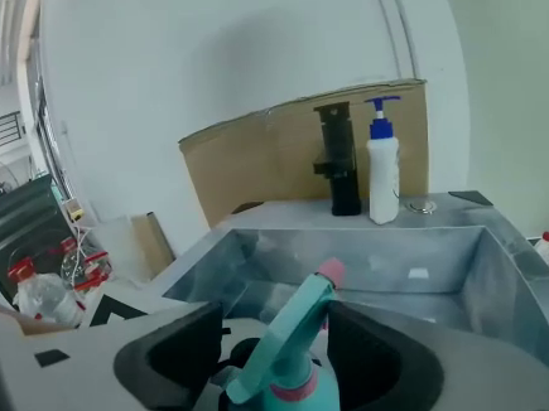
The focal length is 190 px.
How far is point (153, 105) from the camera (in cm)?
51.1
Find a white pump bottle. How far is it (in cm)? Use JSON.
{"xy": [383, 173], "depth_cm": 22.4}
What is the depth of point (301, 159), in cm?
39.1
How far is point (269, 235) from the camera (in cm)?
32.9
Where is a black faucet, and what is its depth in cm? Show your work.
Pixel: (336, 173)
Edges: (322, 161), (355, 158)
Apparent span = sqrt((355 - 322)^2 + (161 - 158)^2) = 33 px
True span: about 3.2 cm
Depth = focal length * true span / apparent span = 190 * 3.2 / 33 = 18.4 cm
